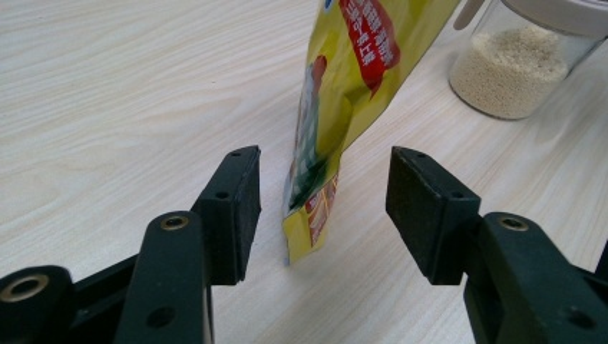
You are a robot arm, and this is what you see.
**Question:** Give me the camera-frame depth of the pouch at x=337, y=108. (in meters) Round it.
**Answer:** 0.08 meters

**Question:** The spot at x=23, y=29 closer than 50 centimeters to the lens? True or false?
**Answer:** True

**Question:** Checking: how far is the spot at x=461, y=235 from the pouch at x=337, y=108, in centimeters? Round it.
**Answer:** 5 centimeters

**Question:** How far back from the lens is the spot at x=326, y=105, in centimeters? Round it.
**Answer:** 9 centimeters

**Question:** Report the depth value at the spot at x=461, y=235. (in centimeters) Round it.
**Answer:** 8 centimeters

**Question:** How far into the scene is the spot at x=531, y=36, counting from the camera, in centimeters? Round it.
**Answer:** 21 centimeters

